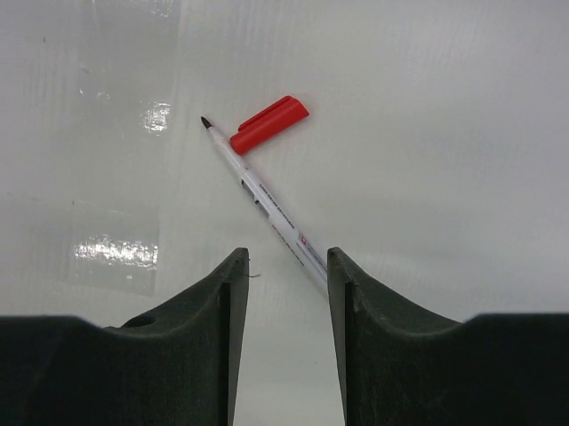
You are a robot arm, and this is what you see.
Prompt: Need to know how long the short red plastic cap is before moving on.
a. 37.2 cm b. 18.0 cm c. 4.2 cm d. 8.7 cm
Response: c. 4.2 cm

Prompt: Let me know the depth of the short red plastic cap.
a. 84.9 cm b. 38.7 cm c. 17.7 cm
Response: c. 17.7 cm

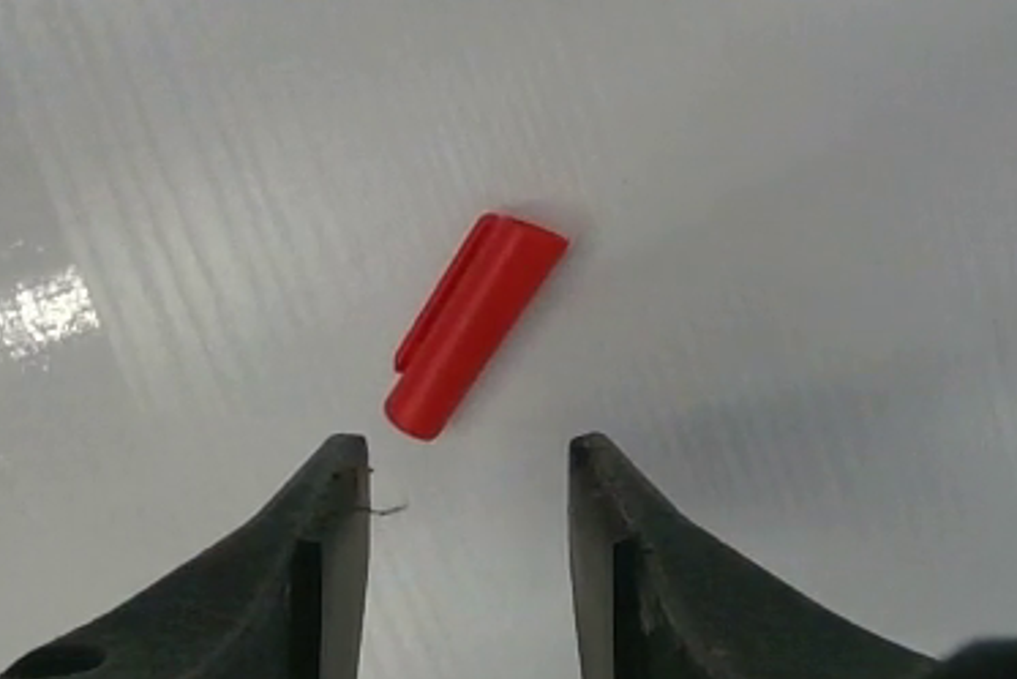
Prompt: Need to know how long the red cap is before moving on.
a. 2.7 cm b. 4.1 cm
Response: b. 4.1 cm

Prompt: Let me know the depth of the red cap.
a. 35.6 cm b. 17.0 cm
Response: b. 17.0 cm

